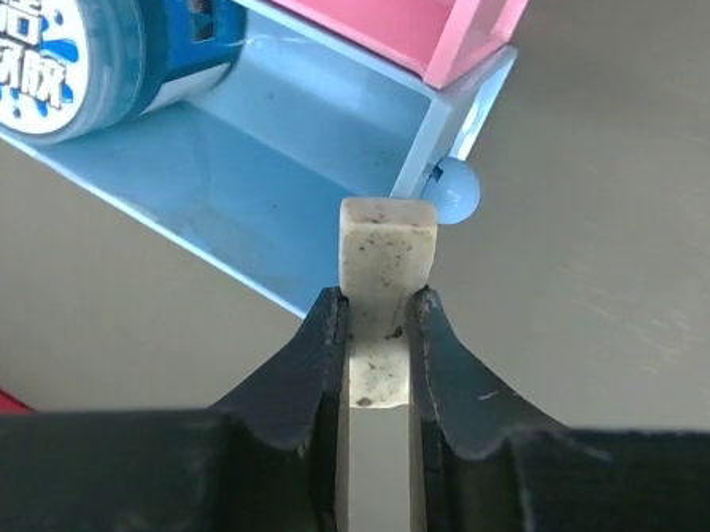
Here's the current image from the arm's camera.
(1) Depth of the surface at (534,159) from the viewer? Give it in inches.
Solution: 7.9 inches
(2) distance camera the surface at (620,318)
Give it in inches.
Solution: 8.4 inches
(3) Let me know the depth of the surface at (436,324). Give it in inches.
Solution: 4.6 inches
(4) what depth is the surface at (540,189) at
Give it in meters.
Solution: 0.205 meters
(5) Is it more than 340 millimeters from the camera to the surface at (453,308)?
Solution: nope
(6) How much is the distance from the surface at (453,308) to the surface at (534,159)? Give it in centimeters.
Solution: 6.7 centimeters
